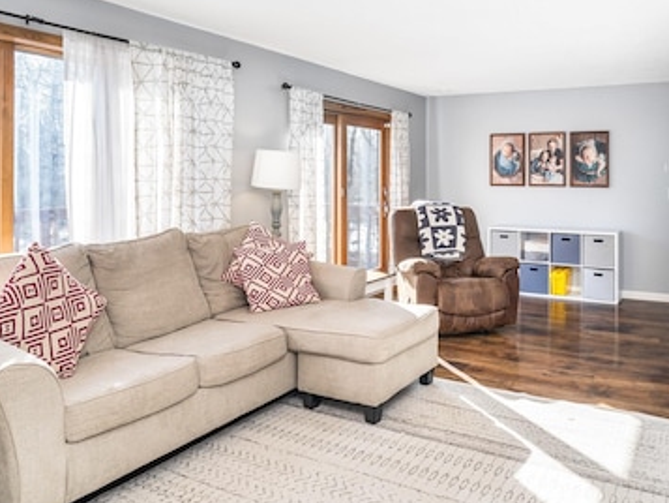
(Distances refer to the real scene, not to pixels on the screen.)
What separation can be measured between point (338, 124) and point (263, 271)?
252 cm

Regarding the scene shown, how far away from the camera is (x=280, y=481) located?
2.52 meters

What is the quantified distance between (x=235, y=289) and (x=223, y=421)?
929mm

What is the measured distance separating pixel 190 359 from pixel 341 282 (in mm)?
1233

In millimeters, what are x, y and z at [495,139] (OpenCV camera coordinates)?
(1955, -1352, 6403)

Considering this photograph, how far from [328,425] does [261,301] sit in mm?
860

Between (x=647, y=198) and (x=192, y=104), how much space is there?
465 cm

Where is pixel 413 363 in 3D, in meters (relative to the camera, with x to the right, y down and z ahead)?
(0.48, 0.65, 3.28)

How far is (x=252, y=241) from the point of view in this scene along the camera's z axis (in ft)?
12.1

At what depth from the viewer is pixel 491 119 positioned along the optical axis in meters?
6.42

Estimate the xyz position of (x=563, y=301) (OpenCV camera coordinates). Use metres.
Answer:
(2.48, 0.54, 5.75)

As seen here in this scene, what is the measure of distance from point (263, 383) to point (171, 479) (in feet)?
2.08

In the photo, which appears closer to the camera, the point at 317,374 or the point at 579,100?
the point at 317,374

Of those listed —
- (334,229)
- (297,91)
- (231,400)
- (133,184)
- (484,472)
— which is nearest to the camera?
(484,472)

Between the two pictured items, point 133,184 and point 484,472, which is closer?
point 484,472

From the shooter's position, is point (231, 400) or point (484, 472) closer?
point (484, 472)

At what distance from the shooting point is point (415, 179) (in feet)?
21.9

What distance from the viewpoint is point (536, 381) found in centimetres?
346

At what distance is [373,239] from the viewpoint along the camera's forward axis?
6.24m

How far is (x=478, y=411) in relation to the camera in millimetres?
3077

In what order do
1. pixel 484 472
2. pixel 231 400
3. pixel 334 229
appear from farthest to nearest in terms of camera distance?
pixel 334 229, pixel 231 400, pixel 484 472

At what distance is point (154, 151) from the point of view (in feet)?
12.4

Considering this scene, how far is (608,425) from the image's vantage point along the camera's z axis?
9.16 ft
